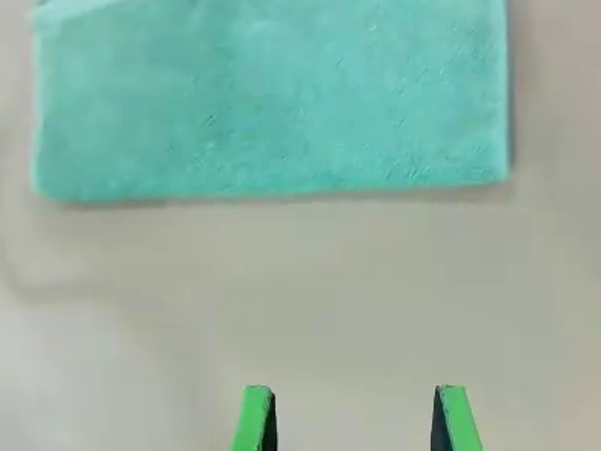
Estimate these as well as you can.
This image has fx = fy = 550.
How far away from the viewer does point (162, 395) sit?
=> around 16.7 inches
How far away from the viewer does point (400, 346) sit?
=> around 13.3 inches
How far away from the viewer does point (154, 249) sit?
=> around 15.6 inches
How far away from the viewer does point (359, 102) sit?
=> around 12.5 inches
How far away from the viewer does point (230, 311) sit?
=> around 15.0 inches
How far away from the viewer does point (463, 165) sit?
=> around 11.9 inches
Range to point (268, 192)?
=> around 13.8 inches
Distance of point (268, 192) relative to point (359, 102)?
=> around 3.2 inches
